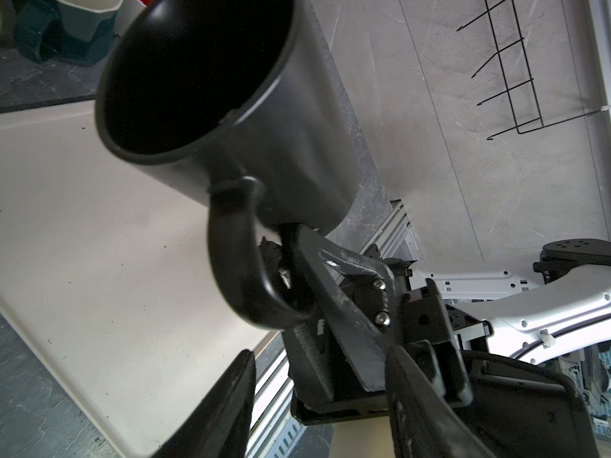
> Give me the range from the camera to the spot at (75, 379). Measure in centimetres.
Its depth is about 28.4 centimetres.
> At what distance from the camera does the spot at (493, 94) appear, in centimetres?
It's about 52.9 centimetres away.
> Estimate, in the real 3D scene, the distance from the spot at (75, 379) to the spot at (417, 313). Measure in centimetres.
roughly 34.2 centimetres
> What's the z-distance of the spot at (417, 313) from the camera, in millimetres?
The depth is 151 millimetres.
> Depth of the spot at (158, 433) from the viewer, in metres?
The spot at (158, 433) sits about 0.324 metres away.
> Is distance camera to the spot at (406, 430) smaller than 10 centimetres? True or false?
True.
